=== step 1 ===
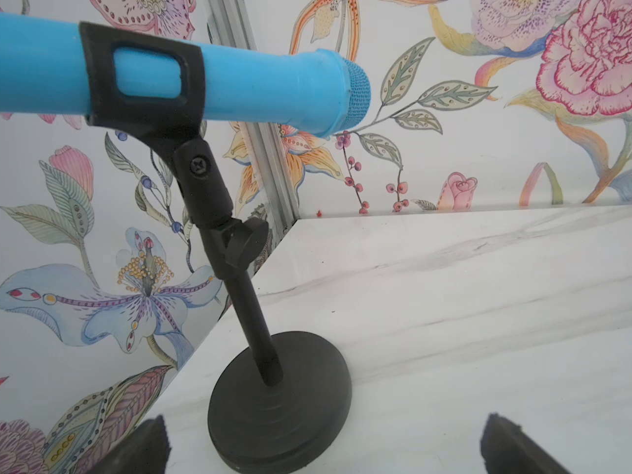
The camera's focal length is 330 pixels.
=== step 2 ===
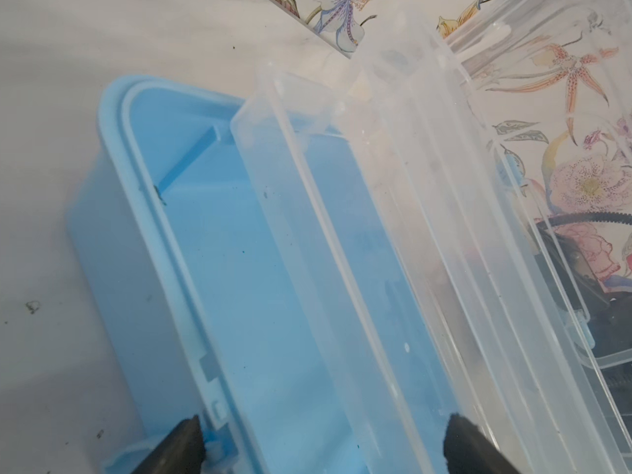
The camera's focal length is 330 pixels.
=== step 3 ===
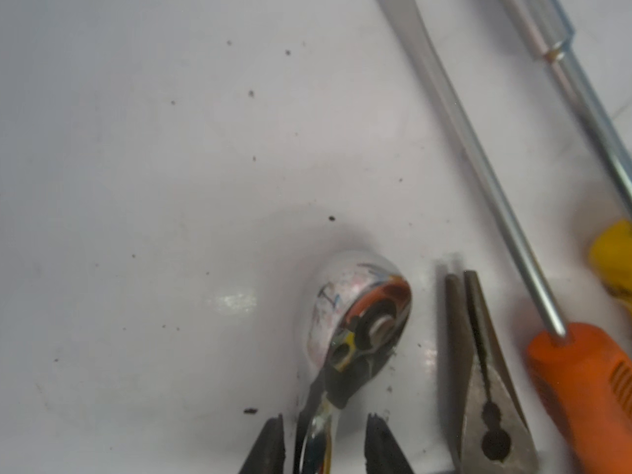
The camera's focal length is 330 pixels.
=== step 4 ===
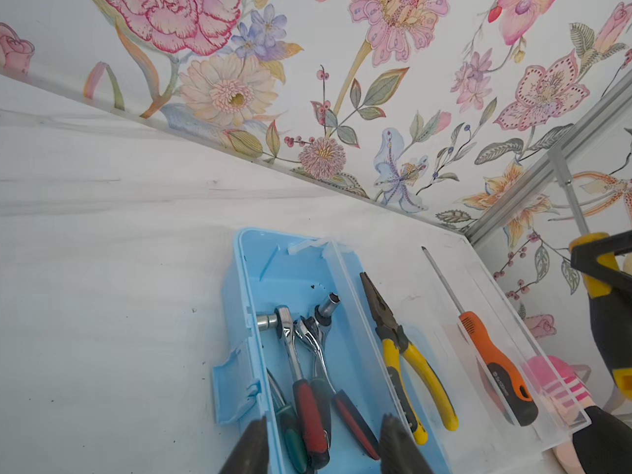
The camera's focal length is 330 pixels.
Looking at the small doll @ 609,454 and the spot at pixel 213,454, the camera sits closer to the spot at pixel 213,454.
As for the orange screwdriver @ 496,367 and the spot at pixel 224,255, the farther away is the spot at pixel 224,255.
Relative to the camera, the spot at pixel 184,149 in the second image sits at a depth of 163 mm.
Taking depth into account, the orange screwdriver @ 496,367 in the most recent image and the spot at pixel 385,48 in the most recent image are 447 mm apart.
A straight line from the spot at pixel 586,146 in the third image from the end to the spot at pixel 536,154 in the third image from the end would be 73 mm long.
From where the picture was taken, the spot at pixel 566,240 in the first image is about 341 mm away.
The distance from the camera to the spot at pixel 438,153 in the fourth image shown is 665 mm.
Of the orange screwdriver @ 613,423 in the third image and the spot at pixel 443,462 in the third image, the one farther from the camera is the spot at pixel 443,462 in the third image.
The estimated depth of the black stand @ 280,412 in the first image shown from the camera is 230 mm.
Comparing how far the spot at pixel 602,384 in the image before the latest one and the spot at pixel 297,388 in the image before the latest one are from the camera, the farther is the spot at pixel 297,388 in the image before the latest one.
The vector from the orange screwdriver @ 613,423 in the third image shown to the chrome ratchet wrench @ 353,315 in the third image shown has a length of 66 mm.
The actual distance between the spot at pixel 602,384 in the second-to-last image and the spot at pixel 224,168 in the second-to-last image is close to 105 mm.
